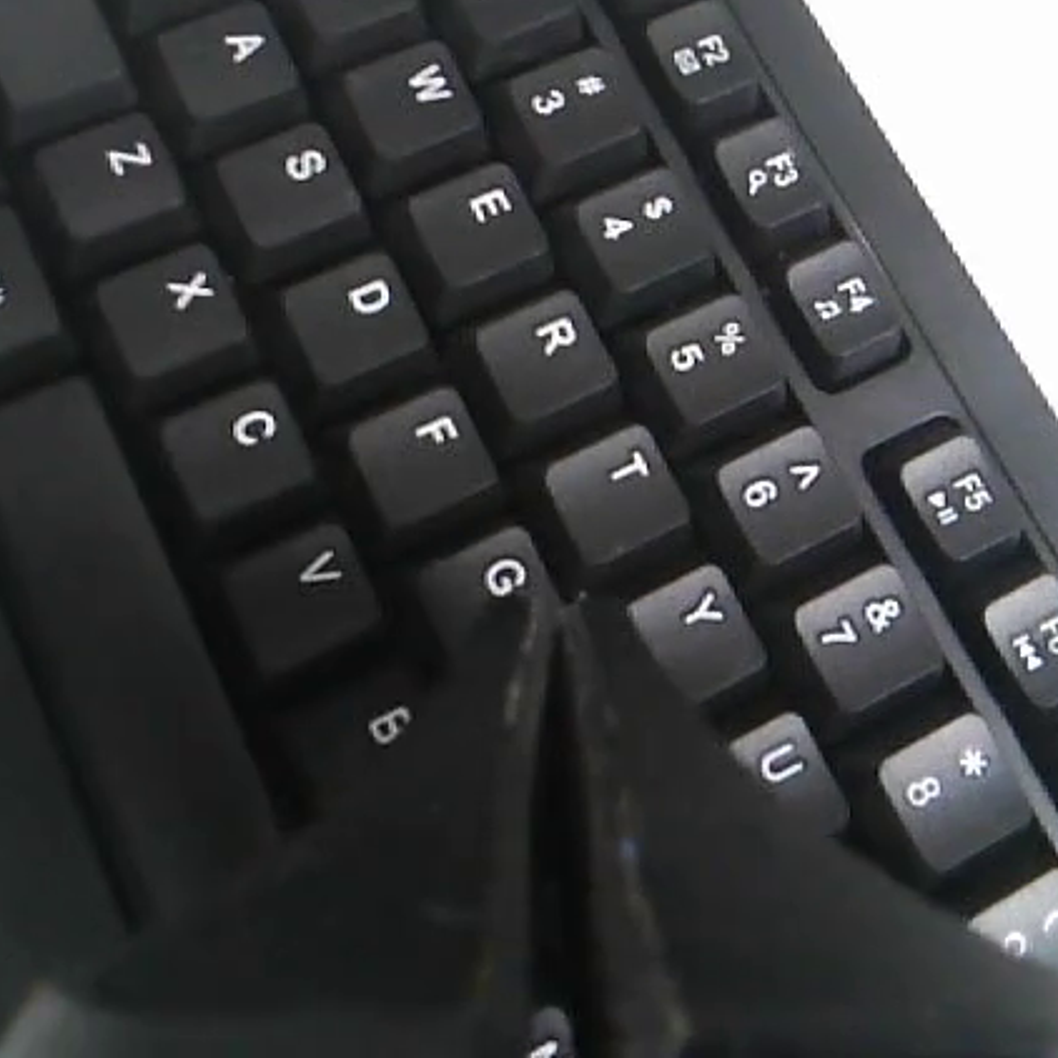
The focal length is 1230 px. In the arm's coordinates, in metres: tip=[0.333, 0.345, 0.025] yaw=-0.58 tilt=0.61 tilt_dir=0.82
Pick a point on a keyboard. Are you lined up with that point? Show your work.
Keyboard: at (279, 261)
Going straight down, the gripper lands at: (526, 746)
Error right in the picture ≈ -0.031 m
Error up in the picture ≈ 0.056 m
Picture right, in the arm's axes = (cos(yaw), sin(yaw)) = (cos(-0.58), sin(-0.58)) = (0.836, -0.548)
Picture up, in the arm's axes = (-sin(yaw), cos(yaw)) = (0.548, 0.836)
Move = error right · picture right + error up · picture up = -0.031 · (0.836, -0.548) + 0.056 · (0.548, 0.836) = (0.005, 0.064) m
New position = tip + move = (0.333, 0.345) + (0.005, 0.064) = (0.338, 0.409) m
Length of the move = √(0.005² + 0.064²) = 0.064 m
Lined up (within 0.02 m)? 0.064 ≥ 0.02, so no
